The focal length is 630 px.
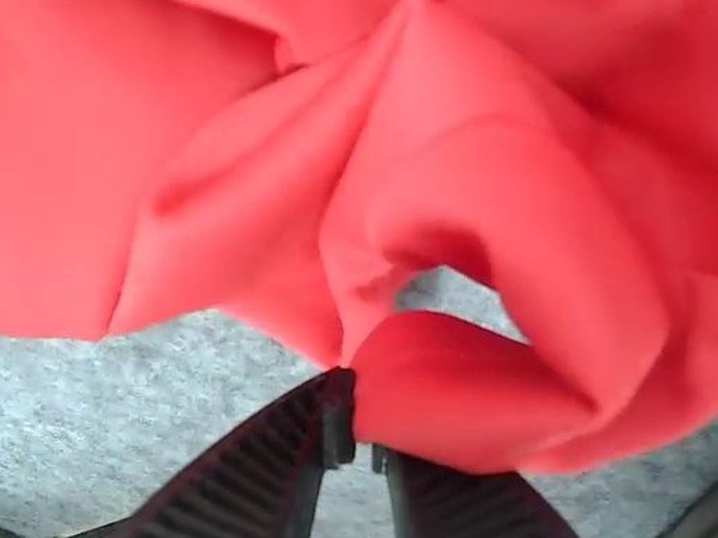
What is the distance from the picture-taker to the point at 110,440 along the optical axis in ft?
0.721

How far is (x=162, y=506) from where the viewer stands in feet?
0.301

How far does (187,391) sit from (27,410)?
62 mm

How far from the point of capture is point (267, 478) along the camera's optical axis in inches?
3.91

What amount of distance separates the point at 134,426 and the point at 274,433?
11.9 cm

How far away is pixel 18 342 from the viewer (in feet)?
0.643

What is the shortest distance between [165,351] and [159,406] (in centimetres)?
2.7

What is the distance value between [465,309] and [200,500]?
0.278 ft

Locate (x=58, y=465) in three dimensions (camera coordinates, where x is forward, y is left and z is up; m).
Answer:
(0.237, 0.109, -0.071)

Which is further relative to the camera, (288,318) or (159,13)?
(288,318)

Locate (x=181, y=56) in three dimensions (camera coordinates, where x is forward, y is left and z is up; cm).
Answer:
(11.5, 3.1, 3.7)

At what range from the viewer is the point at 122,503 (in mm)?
247

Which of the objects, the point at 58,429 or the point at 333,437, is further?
the point at 58,429

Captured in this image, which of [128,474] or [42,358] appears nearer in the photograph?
[42,358]

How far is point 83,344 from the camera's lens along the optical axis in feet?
0.627

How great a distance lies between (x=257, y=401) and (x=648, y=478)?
0.394ft

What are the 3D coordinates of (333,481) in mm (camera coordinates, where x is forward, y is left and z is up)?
(214, 9, -72)

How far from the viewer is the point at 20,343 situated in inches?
7.72

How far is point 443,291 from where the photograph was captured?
15.5 cm

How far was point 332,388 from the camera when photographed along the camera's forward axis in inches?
4.93

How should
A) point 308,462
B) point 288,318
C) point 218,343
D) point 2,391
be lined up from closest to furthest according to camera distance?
point 308,462 < point 288,318 < point 218,343 < point 2,391

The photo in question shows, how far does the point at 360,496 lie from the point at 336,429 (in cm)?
10.9

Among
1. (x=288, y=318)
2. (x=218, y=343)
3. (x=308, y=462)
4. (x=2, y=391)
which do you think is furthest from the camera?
(x=2, y=391)
